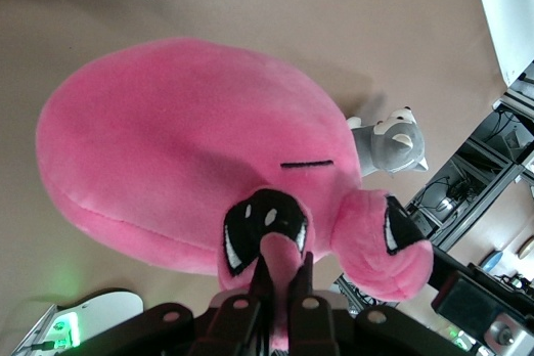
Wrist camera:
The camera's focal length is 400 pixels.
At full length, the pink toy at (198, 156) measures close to 0.20 metres.
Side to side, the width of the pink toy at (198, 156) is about 0.12 metres.
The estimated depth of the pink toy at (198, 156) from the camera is 0.19 metres.
